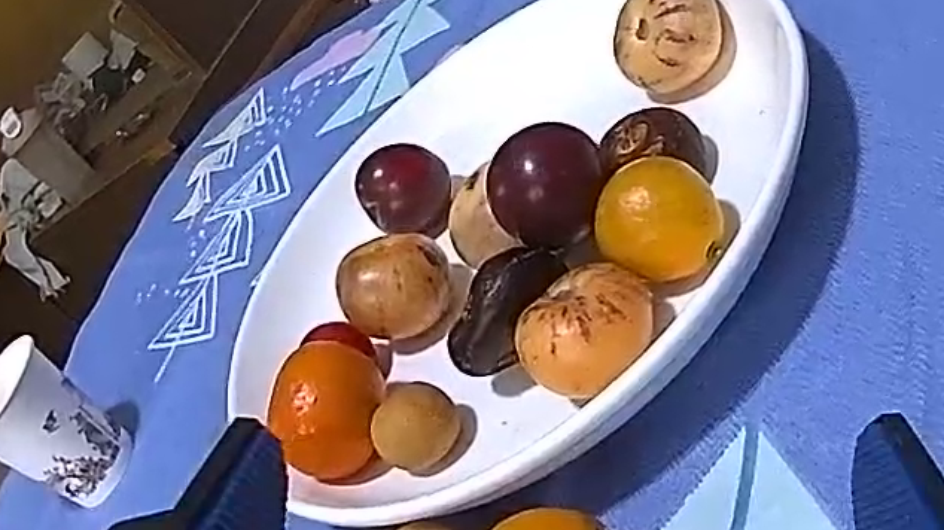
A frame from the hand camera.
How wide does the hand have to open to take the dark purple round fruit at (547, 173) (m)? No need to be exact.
0.04 metres.
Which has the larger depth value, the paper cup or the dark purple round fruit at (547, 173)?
The paper cup.
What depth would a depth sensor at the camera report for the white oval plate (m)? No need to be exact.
0.41 metres.
